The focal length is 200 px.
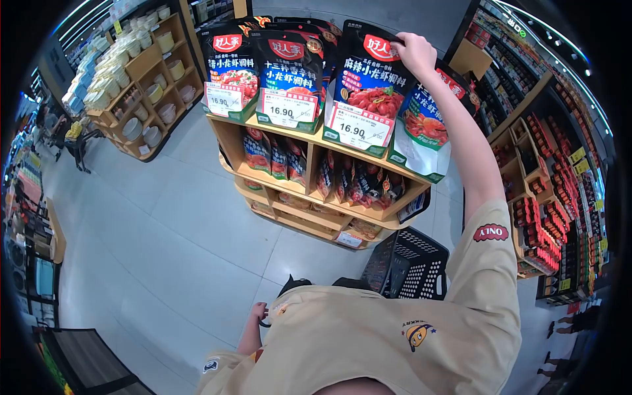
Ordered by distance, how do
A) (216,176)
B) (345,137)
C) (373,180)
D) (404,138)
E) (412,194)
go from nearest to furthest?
(345,137), (404,138), (412,194), (373,180), (216,176)

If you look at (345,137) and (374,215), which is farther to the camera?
(374,215)

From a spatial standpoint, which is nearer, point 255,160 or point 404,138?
point 404,138

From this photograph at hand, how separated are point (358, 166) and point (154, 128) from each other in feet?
7.45

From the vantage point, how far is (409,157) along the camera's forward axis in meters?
0.51

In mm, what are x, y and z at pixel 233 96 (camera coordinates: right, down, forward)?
(-215, -296, 460)

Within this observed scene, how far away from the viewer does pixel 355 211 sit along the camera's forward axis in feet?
2.84

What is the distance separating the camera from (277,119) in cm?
49.5

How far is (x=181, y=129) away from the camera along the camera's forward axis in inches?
72.09

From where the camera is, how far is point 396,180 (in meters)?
0.63

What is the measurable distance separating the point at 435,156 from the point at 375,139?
0.23 meters

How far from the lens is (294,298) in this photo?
46.0 centimetres

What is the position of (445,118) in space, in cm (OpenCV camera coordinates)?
(21.2, -13.9, 25.0)

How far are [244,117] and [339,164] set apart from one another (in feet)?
1.32

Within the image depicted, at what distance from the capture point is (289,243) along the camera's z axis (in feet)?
4.85

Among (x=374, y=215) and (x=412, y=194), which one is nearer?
(x=412, y=194)

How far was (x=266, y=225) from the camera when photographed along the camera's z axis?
1483 mm

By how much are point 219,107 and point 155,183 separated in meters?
1.72

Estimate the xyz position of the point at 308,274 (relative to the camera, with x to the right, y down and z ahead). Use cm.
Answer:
(-3.1, 50.6, 143.1)

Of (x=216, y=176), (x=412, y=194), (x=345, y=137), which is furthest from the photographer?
(x=216, y=176)

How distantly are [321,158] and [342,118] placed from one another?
0.31 metres

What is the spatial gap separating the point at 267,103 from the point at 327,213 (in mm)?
765

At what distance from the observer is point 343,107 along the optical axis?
0.43 metres
